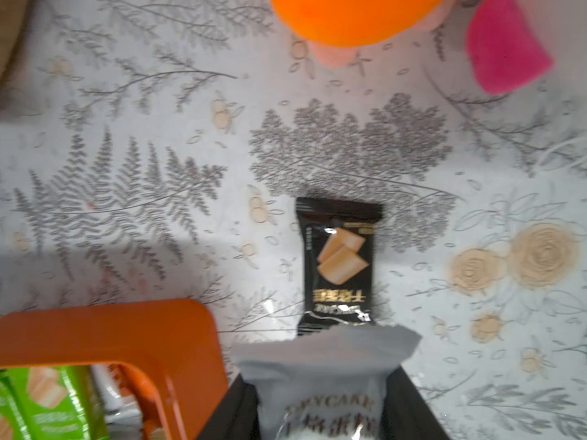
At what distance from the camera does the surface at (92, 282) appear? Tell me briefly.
Roughly 0.218 metres from the viewpoint.
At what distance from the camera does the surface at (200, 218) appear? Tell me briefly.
Roughly 0.190 metres from the viewpoint.
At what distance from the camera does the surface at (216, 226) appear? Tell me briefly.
Roughly 0.189 metres from the viewpoint.
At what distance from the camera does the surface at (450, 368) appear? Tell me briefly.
Roughly 0.176 metres from the viewpoint.
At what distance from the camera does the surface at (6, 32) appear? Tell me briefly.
Roughly 0.165 metres from the viewpoint.
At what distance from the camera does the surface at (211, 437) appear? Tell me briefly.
Roughly 0.063 metres from the viewpoint.
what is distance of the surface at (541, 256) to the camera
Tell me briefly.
Estimated at 0.152 metres.
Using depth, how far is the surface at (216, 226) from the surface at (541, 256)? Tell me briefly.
Close to 0.206 metres.
